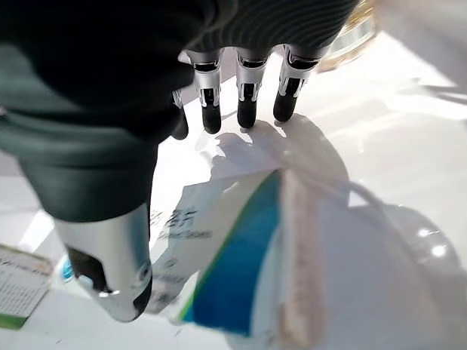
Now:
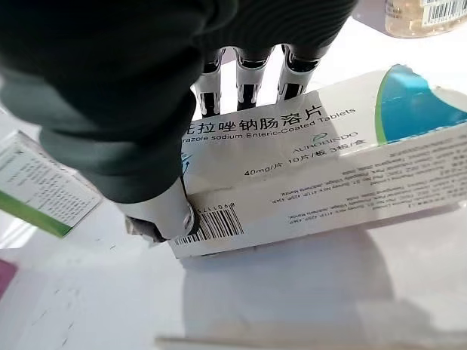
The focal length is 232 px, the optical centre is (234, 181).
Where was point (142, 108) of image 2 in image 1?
on the gripper
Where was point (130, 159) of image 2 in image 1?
on the gripper
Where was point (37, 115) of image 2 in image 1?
on the gripper
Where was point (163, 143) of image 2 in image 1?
on the gripper
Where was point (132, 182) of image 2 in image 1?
on the gripper
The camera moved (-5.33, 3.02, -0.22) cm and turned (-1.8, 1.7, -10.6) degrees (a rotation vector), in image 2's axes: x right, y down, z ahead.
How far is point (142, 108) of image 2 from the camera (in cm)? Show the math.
Match in image 1: it moves with the camera, so can't triangulate
Depth ≈ 4.2 cm
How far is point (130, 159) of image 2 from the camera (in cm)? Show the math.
Match in image 1: it moves with the camera, so can't triangulate
Depth ≈ 4.9 cm
